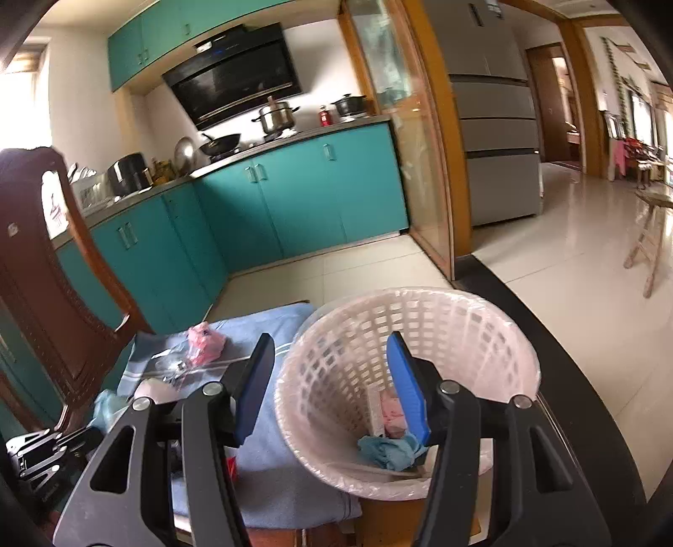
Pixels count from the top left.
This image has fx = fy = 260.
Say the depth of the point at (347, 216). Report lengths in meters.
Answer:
1.59 m.
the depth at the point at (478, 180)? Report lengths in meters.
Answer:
1.32 m.
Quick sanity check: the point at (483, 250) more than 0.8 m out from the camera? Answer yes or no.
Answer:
Yes.
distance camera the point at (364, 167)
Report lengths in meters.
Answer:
1.45 m.
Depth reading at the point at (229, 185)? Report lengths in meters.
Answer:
1.44 m.
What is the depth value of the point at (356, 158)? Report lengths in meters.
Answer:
1.42 m.
